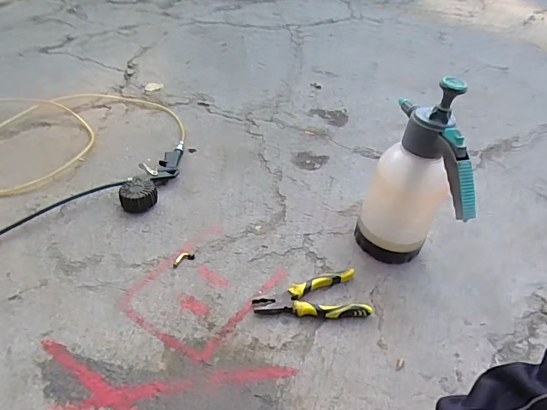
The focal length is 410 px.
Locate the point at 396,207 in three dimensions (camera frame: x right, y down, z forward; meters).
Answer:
(0.213, 0.004, 0.702)

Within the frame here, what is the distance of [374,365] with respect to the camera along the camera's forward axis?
23.97 inches

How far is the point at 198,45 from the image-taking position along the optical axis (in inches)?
59.67

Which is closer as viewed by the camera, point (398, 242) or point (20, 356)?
point (20, 356)

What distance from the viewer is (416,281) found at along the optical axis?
73.9 centimetres

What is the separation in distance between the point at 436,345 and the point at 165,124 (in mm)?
809

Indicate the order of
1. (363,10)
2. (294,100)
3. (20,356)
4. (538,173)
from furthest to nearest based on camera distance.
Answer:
(363,10) > (294,100) > (538,173) > (20,356)

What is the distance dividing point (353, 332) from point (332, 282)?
0.09m

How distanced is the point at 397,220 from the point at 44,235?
2.096ft

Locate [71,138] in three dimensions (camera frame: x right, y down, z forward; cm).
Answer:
(-49.6, -16.4, 100.0)

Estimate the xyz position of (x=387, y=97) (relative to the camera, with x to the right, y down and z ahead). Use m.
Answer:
(0.356, -0.336, 1.274)

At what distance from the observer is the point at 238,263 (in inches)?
29.04

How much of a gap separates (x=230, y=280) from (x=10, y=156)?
63.1 cm

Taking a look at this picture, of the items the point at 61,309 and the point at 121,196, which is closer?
the point at 61,309

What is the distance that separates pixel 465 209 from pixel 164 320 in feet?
1.60

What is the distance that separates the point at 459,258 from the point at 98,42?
1.40 m

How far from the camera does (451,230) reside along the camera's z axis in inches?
33.04

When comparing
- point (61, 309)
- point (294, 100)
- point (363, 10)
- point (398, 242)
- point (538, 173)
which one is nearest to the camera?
point (61, 309)

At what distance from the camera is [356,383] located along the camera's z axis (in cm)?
58.7

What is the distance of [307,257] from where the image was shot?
0.76m

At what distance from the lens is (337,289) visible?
71.2 cm

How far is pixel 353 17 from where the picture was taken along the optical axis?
1.95 m

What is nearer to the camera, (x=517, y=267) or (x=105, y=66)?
(x=517, y=267)
